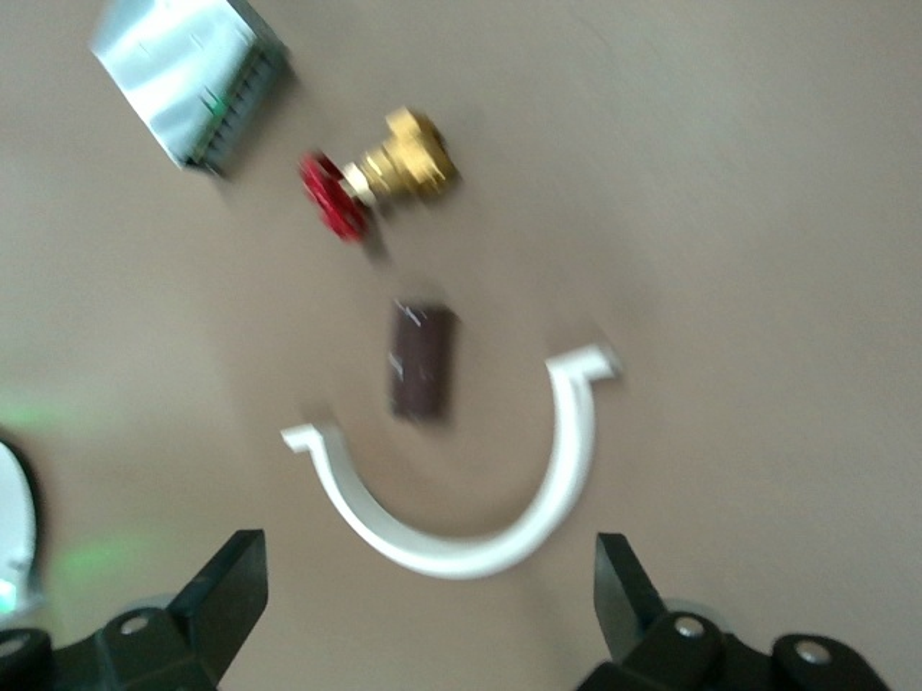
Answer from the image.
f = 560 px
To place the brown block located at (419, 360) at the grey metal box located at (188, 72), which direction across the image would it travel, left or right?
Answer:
left
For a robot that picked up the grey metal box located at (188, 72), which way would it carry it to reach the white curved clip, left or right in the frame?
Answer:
right
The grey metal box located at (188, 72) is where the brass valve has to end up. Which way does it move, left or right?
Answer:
left
